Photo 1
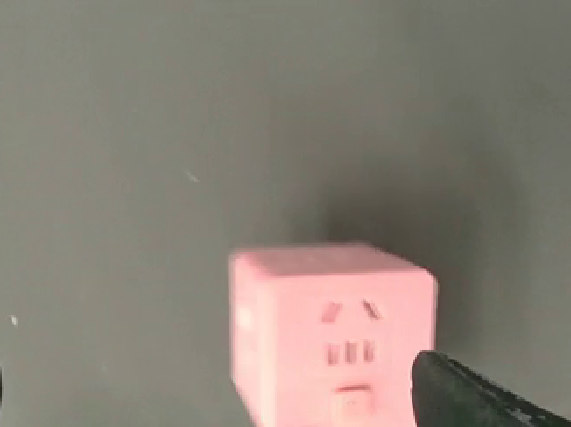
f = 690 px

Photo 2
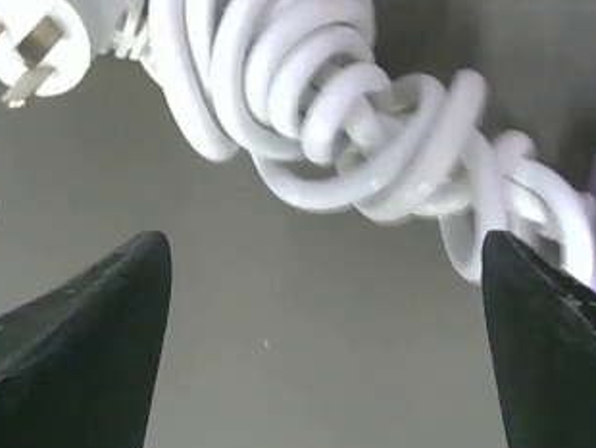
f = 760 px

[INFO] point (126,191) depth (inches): 10
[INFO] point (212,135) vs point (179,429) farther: point (179,429)
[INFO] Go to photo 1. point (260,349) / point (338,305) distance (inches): 1
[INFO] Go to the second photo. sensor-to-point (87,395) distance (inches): 4
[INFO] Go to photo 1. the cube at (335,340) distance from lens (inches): 9
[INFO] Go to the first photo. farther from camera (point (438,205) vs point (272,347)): point (438,205)
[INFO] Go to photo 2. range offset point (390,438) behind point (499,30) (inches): 2
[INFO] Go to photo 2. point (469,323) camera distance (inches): 9
